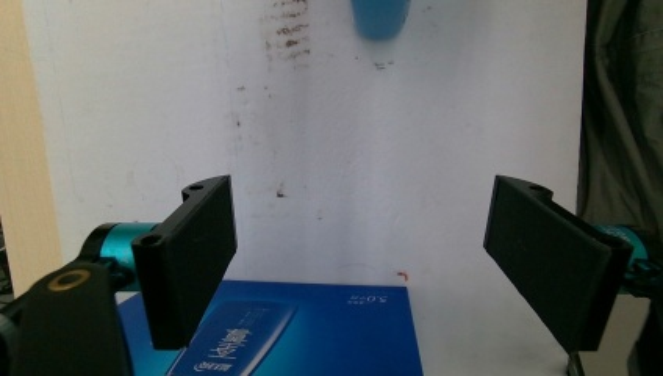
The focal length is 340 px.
Could you check which is nearer to the camera, the spot at pixel <396, 235> or the spot at pixel <598, 259>?
Answer:
spot at pixel <598, 259>
Is the distance from the camera to the spot at pixel <301, 74> smaller than the distance from the camera to the spot at pixel <180, 340>?
Answer:
No
Camera-to-spot at pixel <333, 268> range, in cm?
Answer:
31.9
What is the distance between the camera and the spot at pixel <535, 279>, in cm?
Answer:
8.5
Estimate how far from the lens the spot at pixel <366, 354> is. [cm]
Answer:
21.3
Let me check the distance from the spot at pixel <598, 259> to the spot at pixel <535, 279>. [cm]
Answer:
2.1
